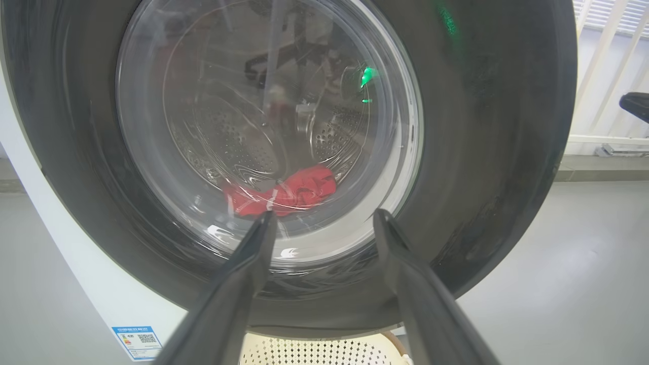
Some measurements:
(1) How far does pixel (64, 305) lie from the point of view of this shot?
Solution: 55.0 cm
(2) Estimate the true distance between pixel (575, 293) and pixel (364, 350).
Solution: 64.0 cm
(3) How far from the camera would you say pixel (279, 348) is?
Solution: 42.7 cm
